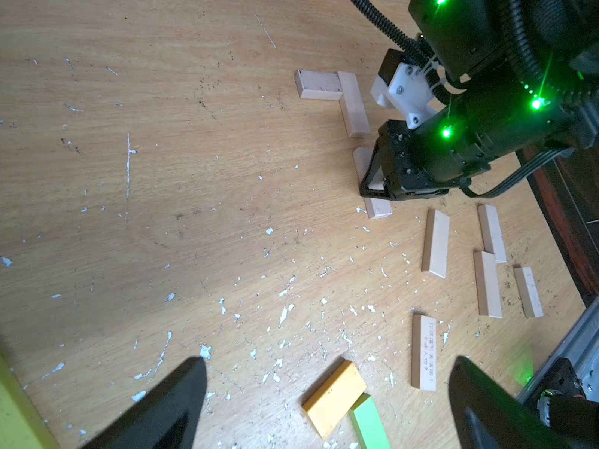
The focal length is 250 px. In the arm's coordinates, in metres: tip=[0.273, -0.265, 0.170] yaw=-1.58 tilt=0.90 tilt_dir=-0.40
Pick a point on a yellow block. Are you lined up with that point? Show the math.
Yellow block: at (327, 406)
Where the gripper would land if it went straight down: (246, 342)
Error right in the picture ≈ 0.074 m
Error up in the picture ≈ -0.052 m
Picture right, in the arm's axes = (cos(yaw), sin(yaw)) = (cos(-1.58), sin(-1.58)) = (-0.009, -1.000)
Picture up, in the arm's axes = (-sin(yaw), cos(yaw)) = (1.000, -0.009)
Move = error right × picture right + error up × picture up = 0.074 × (-0.009, -1.000) + (-0.052) × (1.000, -0.009) = (-0.053, -0.074) m
New position = tip + move = (0.273, -0.265) + (-0.053, -0.074) = (0.220, -0.339) m
Distance to move = √((-0.053)² + (-0.074)²) = 0.091 m
Lined up (within 0.02 m)? 0.091 ≥ 0.02, so no
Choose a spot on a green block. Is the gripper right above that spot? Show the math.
Green block: at (364, 412)
Where the gripper would land if it went straight down: (246, 342)
Error right in the picture ≈ 0.117 m
Error up in the picture ≈ -0.063 m
Picture right, in the arm's axes = (cos(yaw), sin(yaw)) = (cos(-1.58), sin(-1.58)) = (-0.009, -1.000)
Picture up, in the arm's axes = (-sin(yaw), cos(yaw)) = (1.000, -0.009)
Move = error right × picture right + error up × picture up = 0.117 × (-0.009, -1.000) + (-0.063) × (1.000, -0.009) = (-0.064, -0.116) m
New position = tip + move = (0.273, -0.265) + (-0.064, -0.116) = (0.209, -0.381) m
Distance to move = √((-0.064)² + (-0.116)²) = 0.132 m
Lined up (within 0.02 m)? 0.132 ≥ 0.02, so no
